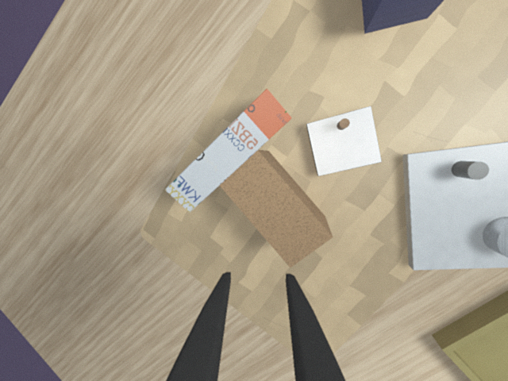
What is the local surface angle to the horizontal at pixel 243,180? 0°
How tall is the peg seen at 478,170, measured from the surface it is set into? 0.025 m
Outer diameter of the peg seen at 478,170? 0.017 m
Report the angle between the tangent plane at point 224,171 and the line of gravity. 77°
